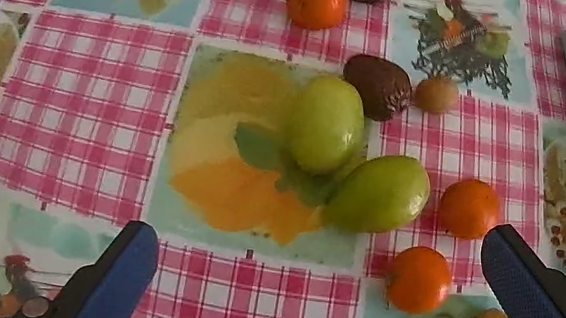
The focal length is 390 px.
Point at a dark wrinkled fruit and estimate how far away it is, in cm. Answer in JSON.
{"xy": [378, 80], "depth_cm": 21.2}
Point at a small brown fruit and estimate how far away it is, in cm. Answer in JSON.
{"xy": [435, 94], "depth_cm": 22.3}
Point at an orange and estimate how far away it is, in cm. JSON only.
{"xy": [421, 272], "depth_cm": 17.2}
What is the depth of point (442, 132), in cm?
23.6
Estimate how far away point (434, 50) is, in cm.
26.0
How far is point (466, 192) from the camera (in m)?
0.196
